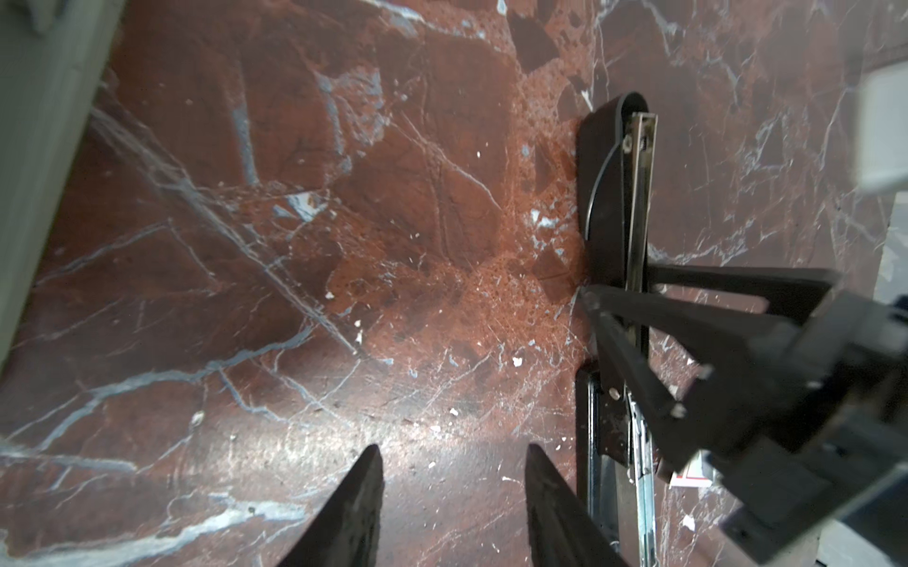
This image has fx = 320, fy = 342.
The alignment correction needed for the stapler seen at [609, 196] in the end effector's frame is 8.3 centimetres to the right and 5.1 centimetres up.
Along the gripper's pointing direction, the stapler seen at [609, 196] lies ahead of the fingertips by 10.2 centimetres.
